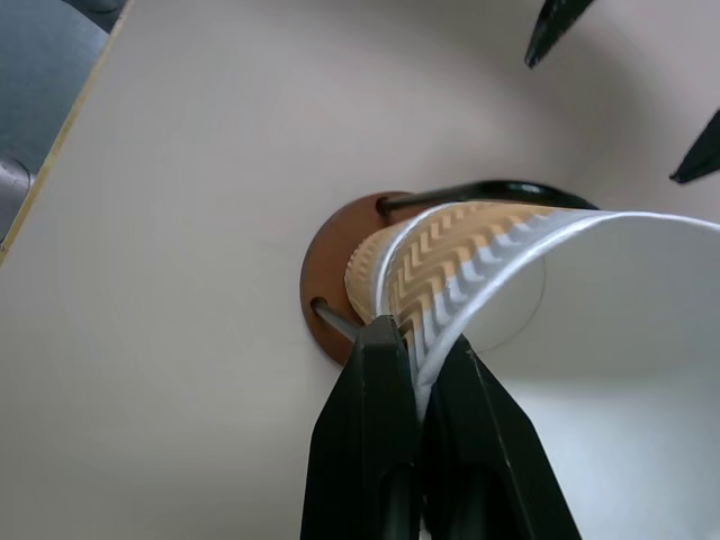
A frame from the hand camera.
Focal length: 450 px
Operator: Is the point at (516, 340) located more distant from the camera compared to the point at (447, 242)? Write 1 for yes and 0 for no.
Robot: 1
Operator: Need depth of the point at (88, 133) from the camera. (in inches)
Robot: 8.0 inches
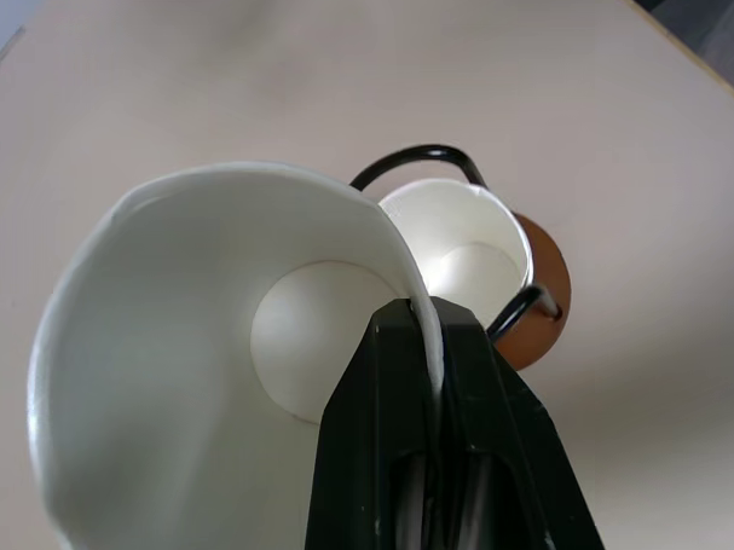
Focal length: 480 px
Operator: Is the point at (685, 87) located more distant from the camera compared to the point at (358, 86)? Write 1 for yes and 0 for no.
Robot: 0
Operator: Need depth of the point at (250, 261) from the camera. (in inches)
Robot: 4.9 inches
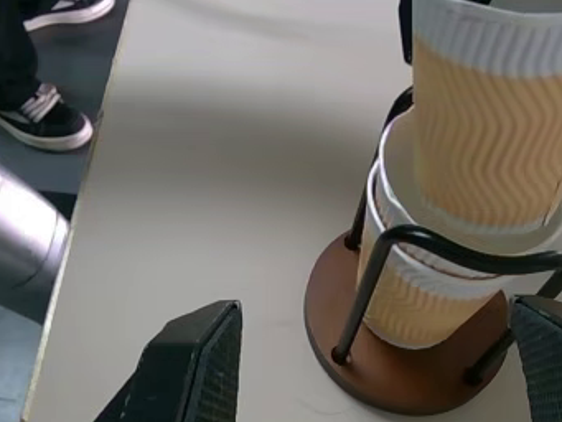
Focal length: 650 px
Operator: Is the point at (73, 292) located more distant from the camera compared to the point at (386, 175)? Write 1 for yes and 0 for no.
Robot: 1
Operator: Need depth of the point at (463, 38) from the camera. (in inches)
Robot: 6.6 inches
